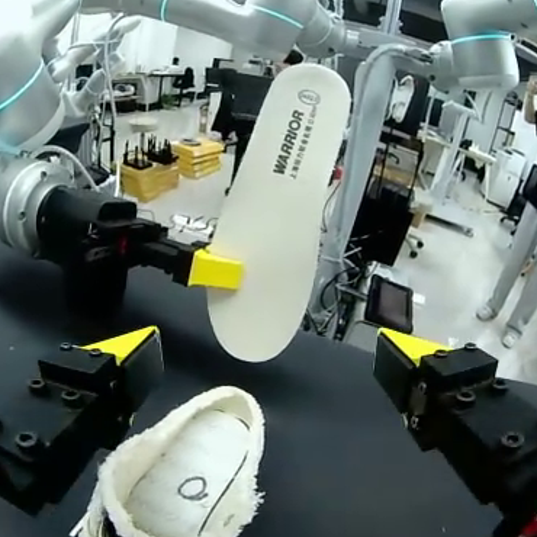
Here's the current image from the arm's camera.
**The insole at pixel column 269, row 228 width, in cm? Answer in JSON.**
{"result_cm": 7.5}

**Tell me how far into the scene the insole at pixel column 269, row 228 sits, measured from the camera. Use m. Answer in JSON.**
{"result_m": 0.235}

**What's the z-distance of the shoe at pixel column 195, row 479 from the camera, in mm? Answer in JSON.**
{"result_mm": 181}

